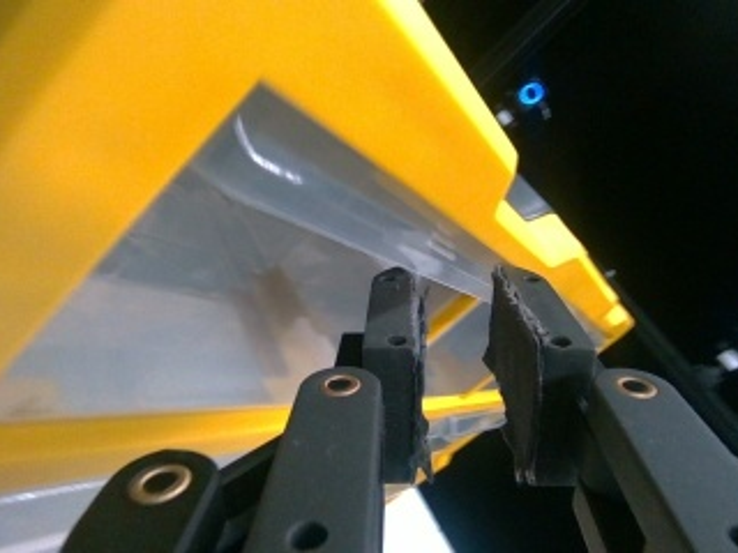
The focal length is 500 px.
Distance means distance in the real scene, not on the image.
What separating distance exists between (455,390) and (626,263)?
3.638 ft

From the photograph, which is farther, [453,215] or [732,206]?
[732,206]

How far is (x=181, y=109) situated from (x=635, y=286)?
4.299 ft

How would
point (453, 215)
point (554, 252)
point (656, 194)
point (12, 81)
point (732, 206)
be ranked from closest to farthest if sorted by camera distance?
point (12, 81) < point (453, 215) < point (554, 252) < point (732, 206) < point (656, 194)

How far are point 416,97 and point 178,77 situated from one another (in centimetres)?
2.8

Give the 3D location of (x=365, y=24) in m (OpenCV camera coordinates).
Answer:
(0.000, -0.026, 0.051)

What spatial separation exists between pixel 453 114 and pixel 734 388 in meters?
1.279

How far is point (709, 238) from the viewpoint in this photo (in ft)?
3.612

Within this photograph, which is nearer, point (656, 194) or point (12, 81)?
point (12, 81)

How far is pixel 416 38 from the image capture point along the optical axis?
5.6 centimetres

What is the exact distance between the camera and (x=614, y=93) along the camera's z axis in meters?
1.274

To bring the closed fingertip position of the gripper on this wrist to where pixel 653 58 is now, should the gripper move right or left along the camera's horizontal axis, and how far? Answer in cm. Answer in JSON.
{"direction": "right", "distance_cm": 71.6}

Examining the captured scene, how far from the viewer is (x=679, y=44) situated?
119.4cm

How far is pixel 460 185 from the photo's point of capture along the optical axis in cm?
8.4

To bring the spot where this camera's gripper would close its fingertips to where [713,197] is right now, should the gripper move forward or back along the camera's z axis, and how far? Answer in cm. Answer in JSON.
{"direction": "forward", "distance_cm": 99.4}

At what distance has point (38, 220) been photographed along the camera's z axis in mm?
52

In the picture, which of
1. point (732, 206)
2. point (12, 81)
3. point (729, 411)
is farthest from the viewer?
point (732, 206)

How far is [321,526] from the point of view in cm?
4.9

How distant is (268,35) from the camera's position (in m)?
0.047

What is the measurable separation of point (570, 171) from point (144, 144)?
1415mm

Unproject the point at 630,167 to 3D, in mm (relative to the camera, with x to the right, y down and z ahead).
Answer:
(672, -281, 1226)

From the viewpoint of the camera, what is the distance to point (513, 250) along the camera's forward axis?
0.341ft

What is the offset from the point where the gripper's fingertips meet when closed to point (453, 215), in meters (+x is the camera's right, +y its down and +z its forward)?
(-0.007, -0.017, -0.035)

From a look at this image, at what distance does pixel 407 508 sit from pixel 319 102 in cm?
57.3

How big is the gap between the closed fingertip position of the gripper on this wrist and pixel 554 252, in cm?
5.3

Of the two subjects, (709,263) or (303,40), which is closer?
(303,40)

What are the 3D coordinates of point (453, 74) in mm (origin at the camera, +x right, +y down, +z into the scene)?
(11, -26, 65)
